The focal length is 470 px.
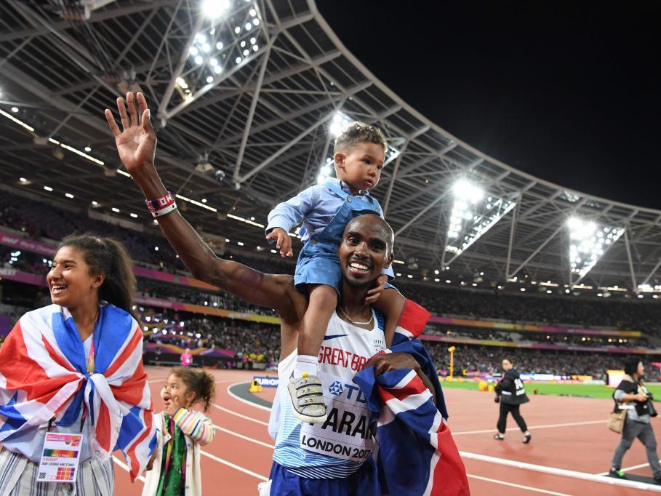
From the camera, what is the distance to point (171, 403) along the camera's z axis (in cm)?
408

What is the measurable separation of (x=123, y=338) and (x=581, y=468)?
859 centimetres

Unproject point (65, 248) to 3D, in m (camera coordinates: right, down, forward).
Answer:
(-1.46, 0.00, 2.64)

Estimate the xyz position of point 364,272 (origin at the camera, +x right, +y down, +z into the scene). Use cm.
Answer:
(15, 10, 199)

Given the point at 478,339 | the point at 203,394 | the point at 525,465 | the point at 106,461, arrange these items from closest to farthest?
the point at 106,461 < the point at 203,394 < the point at 525,465 < the point at 478,339

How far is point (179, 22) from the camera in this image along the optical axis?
1750cm

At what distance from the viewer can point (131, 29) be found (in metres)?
17.7

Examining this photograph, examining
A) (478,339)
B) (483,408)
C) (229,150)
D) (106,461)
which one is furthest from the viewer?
(478,339)

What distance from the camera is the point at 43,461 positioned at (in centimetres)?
219

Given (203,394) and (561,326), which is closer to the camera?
(203,394)

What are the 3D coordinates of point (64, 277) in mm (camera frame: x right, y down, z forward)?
(-1415, 156, 2544)

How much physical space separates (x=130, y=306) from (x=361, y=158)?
1.65 meters

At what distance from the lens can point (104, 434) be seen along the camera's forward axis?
2376 millimetres

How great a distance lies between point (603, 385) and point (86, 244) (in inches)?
1762

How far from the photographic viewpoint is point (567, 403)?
2139 centimetres

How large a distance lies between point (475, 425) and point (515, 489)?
22.9 ft

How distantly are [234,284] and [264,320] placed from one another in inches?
1713

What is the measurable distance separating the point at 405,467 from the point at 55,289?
1.99m

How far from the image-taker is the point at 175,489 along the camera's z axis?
3732 millimetres

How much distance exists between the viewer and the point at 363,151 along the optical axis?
2506 mm

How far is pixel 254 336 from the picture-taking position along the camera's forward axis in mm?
43492

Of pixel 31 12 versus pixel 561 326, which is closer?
pixel 31 12

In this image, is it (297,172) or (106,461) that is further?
(297,172)
